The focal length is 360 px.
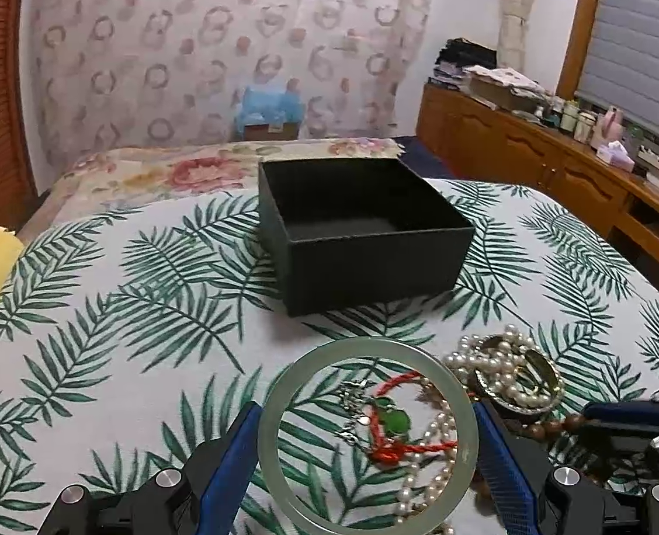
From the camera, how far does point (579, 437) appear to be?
0.14 meters

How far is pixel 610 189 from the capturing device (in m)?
1.03

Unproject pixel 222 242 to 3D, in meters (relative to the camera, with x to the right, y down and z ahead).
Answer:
(-0.088, -0.022, 0.290)

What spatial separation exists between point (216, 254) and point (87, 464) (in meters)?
0.18

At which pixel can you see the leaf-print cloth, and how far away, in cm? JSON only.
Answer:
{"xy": [94, 337], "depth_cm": 19.8}

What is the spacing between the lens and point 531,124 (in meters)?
1.41

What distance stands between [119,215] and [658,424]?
453mm

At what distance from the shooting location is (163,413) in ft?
0.54

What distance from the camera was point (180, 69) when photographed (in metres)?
1.64

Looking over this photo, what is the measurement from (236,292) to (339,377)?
0.10 m

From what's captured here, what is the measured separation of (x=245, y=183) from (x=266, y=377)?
95.9 cm

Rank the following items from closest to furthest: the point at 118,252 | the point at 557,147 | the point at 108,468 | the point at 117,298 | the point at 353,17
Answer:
the point at 108,468 → the point at 117,298 → the point at 118,252 → the point at 557,147 → the point at 353,17

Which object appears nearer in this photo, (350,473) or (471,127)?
(350,473)

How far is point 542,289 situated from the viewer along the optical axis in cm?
27.5

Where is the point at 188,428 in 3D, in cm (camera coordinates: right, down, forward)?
(-7.3, 7.8, 15.8)

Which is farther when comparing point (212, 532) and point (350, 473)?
point (350, 473)

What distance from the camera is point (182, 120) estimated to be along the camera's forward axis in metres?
1.82

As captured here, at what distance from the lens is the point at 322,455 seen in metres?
0.15
